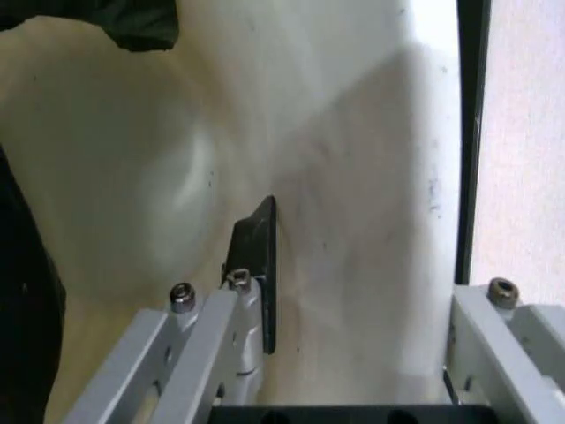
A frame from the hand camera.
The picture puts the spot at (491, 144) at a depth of 32.8 centimetres.
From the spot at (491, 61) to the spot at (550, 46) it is 5.7 centimetres.
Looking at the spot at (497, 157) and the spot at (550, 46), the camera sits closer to the spot at (550, 46).
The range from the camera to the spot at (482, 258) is 33.7 centimetres.
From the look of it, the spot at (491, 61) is 32.8 centimetres from the camera.
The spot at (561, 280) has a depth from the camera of 27.1 centimetres.
